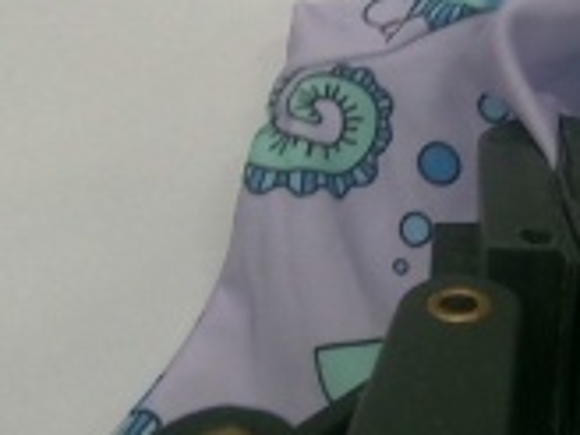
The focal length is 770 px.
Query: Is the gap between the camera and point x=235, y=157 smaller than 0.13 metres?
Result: no
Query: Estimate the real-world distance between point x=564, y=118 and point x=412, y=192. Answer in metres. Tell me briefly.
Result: The actual distance between point x=564, y=118 and point x=412, y=192 is close to 0.028 metres.
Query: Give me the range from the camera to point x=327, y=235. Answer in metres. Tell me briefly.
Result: From where the picture was taken, point x=327, y=235 is about 0.124 metres away.
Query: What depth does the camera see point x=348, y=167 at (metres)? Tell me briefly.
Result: Measured from the camera, point x=348, y=167 is 0.128 metres away.
